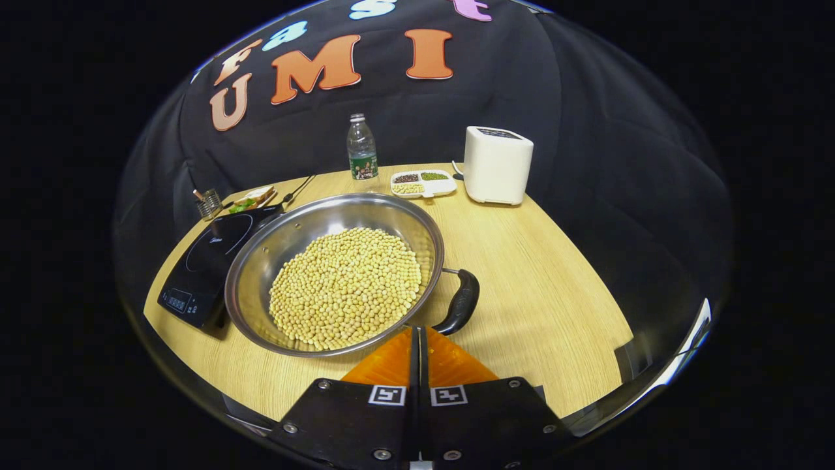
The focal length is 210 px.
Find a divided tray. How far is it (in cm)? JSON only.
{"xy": [423, 184], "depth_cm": 45.7}
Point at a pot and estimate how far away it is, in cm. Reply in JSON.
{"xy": [261, 261], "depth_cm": 23.2}
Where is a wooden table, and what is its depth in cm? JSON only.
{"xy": [541, 293], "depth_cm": 22.5}
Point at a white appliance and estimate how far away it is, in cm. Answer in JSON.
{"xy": [496, 164], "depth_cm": 34.0}
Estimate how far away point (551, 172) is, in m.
0.677
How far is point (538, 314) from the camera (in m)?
0.200
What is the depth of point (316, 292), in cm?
22.5
